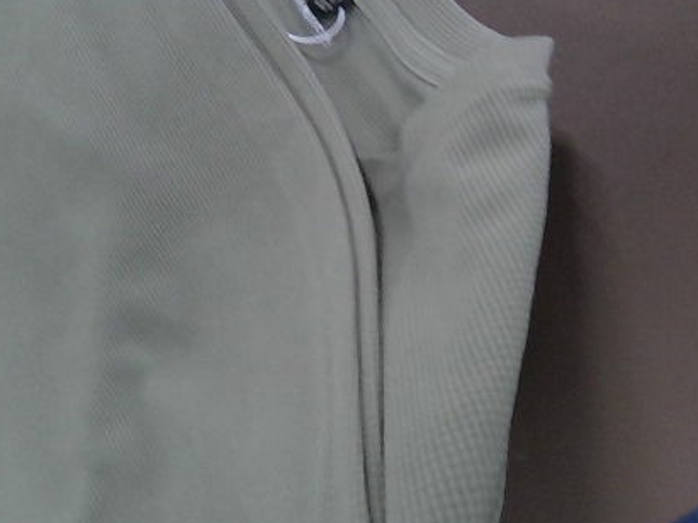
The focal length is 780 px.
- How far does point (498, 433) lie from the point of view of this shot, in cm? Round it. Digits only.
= 18
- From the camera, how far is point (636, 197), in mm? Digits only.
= 270
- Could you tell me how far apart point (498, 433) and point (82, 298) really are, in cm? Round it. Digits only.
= 21
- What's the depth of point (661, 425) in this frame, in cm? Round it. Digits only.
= 27
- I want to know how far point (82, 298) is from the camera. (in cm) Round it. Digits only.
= 33
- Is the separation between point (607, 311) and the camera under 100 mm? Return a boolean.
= False
